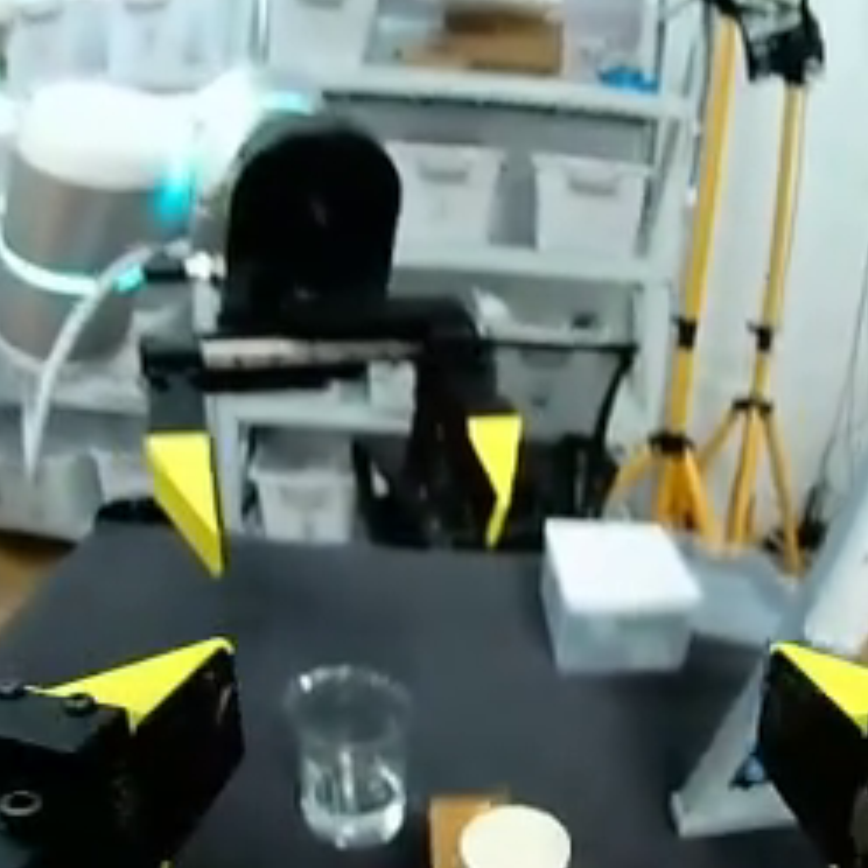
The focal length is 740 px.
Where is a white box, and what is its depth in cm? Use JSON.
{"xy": [586, 197], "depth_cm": 172.9}
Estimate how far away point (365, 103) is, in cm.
204.4
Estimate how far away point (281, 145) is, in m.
0.242
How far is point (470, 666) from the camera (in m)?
0.527
